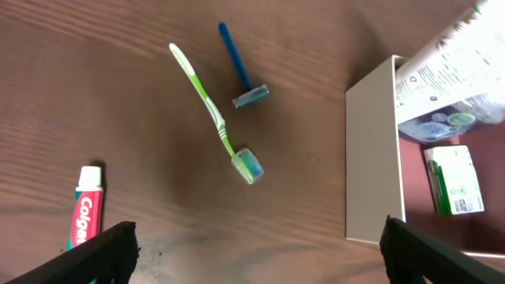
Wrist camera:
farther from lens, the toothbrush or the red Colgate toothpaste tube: the toothbrush
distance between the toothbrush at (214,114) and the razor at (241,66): 7.4 cm
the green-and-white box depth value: 32.2 cm
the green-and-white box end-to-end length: 8.6 cm
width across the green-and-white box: 5.9 cm
